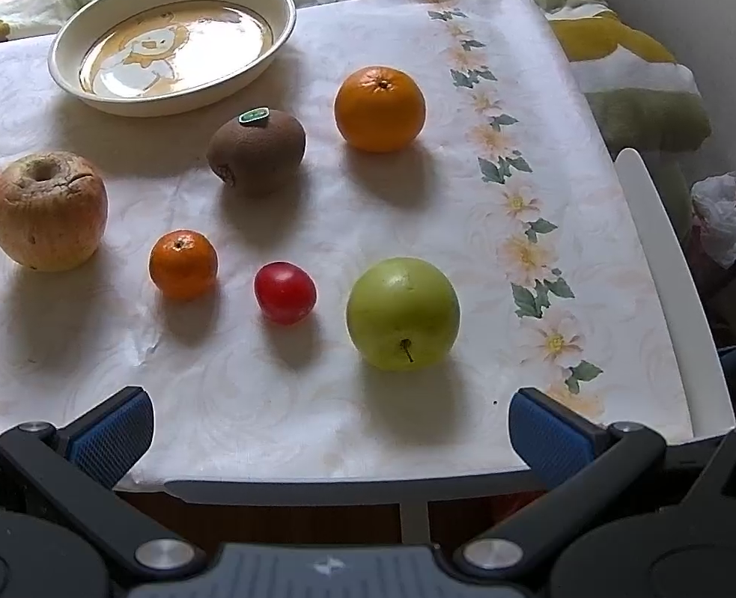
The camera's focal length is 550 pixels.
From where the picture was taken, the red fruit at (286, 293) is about 27.0cm away.
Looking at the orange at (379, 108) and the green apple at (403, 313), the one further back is the orange.
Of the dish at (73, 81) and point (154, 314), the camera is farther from the dish at (73, 81).
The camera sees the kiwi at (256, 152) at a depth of 29.8cm.
